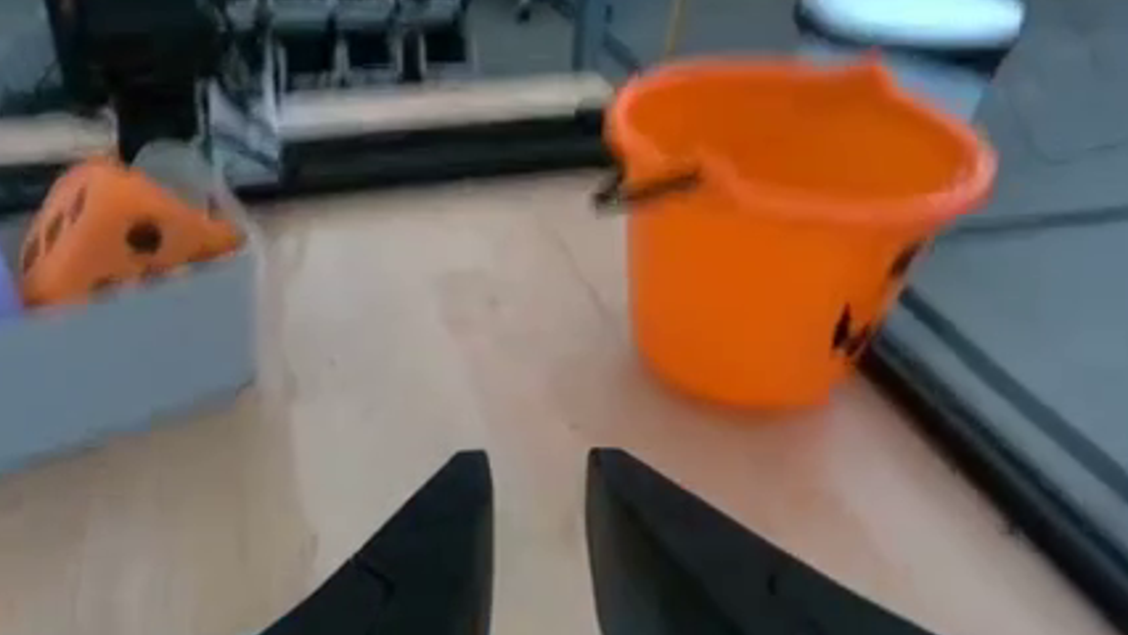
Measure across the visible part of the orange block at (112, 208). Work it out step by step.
Physical span ≈ 6.0 cm
Opposite edges: (95, 157), (136, 280)
Span in pixels = √((136 - 95)² + (280 - 157)²) = 130 px
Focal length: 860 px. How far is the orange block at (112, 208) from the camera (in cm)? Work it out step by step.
Distance = focal length × physical span / span in pixels = 860 × 6.0 / 130 = 39.7 cm
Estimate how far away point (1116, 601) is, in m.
0.332
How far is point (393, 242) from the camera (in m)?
0.558
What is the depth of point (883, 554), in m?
0.361
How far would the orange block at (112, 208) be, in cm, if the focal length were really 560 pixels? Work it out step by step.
Distance = focal length × physical span / span in pixels = 560 × 6.0 / 130 = 25.8 cm
